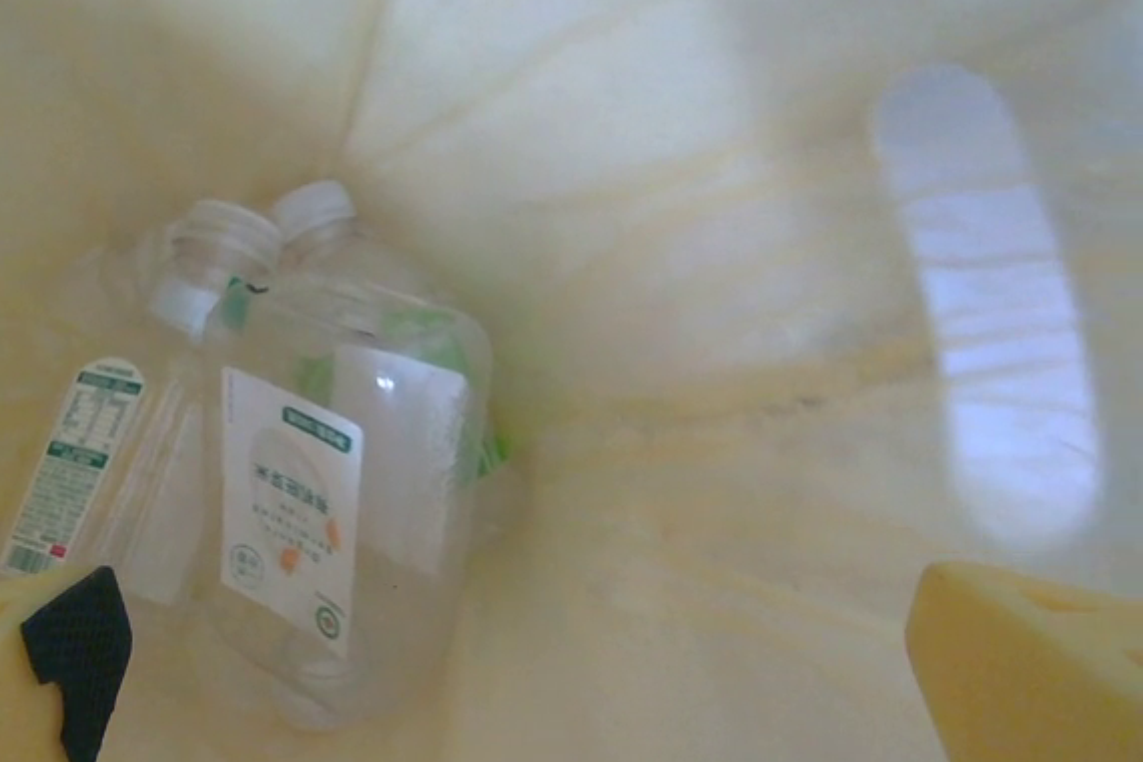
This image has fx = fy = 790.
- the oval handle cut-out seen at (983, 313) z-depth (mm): 144
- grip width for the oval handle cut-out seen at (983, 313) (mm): 26
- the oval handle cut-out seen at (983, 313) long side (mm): 85
